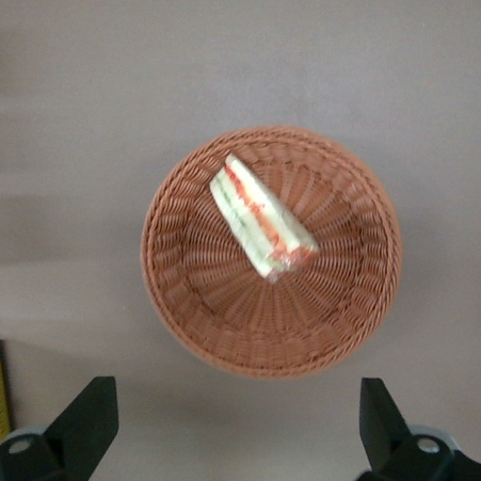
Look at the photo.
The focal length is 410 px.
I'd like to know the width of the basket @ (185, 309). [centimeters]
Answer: Roughly 28.8 cm.
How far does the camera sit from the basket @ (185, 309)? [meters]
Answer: Roughly 0.506 m.
